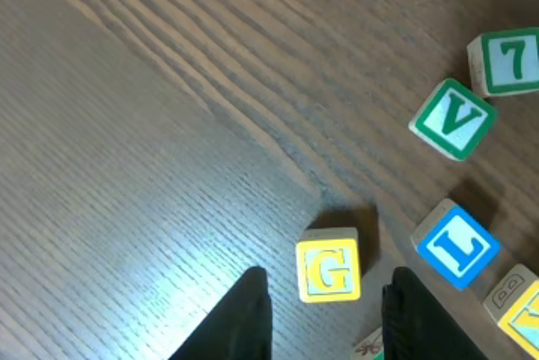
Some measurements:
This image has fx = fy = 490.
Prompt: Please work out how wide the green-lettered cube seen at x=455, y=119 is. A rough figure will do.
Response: About 31 millimetres

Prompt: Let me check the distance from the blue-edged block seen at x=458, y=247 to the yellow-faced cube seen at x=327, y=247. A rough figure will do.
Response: About 63 millimetres

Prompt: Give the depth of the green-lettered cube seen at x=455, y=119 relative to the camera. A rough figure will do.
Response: About 236 millimetres

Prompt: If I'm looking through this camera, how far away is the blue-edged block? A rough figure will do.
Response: About 235 millimetres

